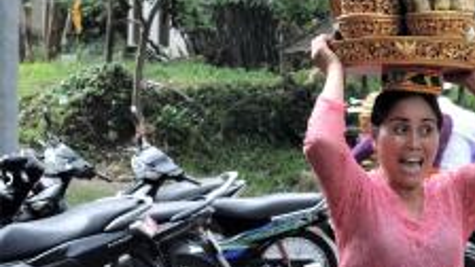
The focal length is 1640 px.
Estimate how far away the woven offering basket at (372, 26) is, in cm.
428.5
